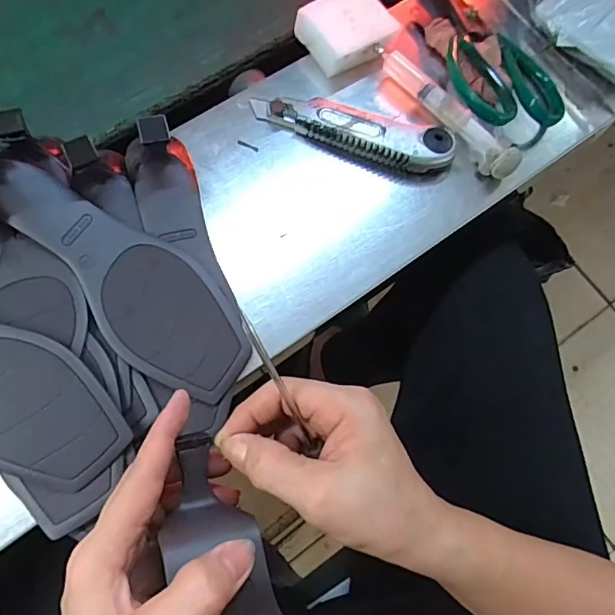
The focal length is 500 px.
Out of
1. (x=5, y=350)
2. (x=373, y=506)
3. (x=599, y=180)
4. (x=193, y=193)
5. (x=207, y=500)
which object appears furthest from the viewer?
(x=599, y=180)

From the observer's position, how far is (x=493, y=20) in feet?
1.550

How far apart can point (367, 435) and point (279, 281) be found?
154 millimetres

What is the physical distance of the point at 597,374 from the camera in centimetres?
123.4

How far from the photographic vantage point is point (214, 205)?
381 mm

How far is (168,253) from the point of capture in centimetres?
35.6

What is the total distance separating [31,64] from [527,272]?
48.3cm

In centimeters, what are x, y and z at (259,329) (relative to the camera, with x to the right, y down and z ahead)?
(-3.4, 1.5, 35.4)

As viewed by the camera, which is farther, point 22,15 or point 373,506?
point 22,15

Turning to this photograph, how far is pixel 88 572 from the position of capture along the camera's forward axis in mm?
219

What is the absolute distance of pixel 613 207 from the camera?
1433 millimetres

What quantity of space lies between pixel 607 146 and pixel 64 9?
1.582 m

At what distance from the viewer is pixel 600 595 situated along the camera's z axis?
0.271m

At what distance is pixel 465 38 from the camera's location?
42.1 centimetres

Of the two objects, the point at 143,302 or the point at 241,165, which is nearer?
the point at 143,302

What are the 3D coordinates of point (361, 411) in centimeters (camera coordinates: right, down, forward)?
(2.7, 5.2, 25.2)

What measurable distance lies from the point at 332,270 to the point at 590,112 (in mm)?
280

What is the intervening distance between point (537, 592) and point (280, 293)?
23.7 centimetres

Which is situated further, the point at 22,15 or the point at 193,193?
the point at 22,15

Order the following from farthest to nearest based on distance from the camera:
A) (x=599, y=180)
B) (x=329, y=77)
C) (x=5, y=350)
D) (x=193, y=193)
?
(x=599, y=180) > (x=329, y=77) > (x=193, y=193) > (x=5, y=350)

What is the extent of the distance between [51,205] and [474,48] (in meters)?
0.354

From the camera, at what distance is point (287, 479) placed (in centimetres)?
24.4

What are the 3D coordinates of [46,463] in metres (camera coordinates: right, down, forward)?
(-0.158, 0.095, 0.301)
